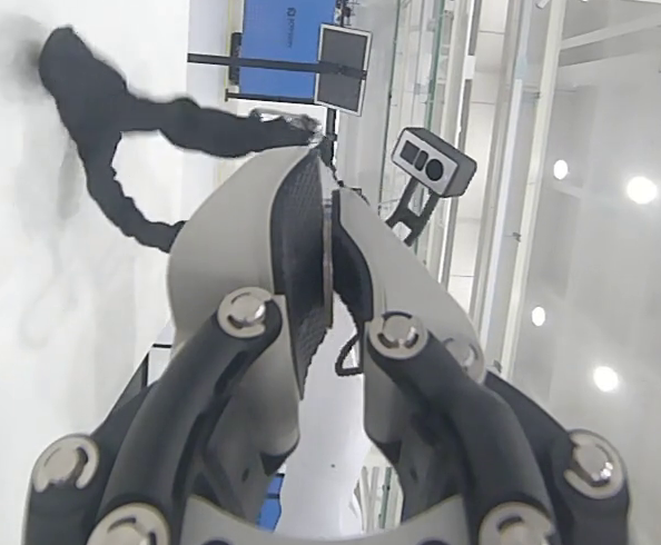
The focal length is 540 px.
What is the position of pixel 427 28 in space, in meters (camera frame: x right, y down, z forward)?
(1.009, -2.487, 5.142)

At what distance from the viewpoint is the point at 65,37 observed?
300 millimetres

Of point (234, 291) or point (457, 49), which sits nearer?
point (234, 291)

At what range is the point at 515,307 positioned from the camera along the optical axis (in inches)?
216.62

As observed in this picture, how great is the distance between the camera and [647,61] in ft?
13.594

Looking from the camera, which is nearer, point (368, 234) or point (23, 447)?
point (368, 234)

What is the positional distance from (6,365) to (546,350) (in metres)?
5.696

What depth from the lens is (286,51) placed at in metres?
4.045

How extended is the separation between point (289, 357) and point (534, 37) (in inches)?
216.15

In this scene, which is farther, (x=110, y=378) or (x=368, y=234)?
(x=110, y=378)

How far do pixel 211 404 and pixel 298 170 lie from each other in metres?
0.055

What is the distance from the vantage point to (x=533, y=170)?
4973 mm

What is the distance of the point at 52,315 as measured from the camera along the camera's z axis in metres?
0.376

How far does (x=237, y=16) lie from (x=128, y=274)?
4.149 m

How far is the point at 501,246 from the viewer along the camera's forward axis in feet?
17.904

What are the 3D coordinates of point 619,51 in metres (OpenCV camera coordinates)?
(2.468, -1.861, 4.259)

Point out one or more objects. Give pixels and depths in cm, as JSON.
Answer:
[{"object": "key", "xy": [326, 248], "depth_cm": 12.3}]

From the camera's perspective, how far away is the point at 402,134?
0.441 m
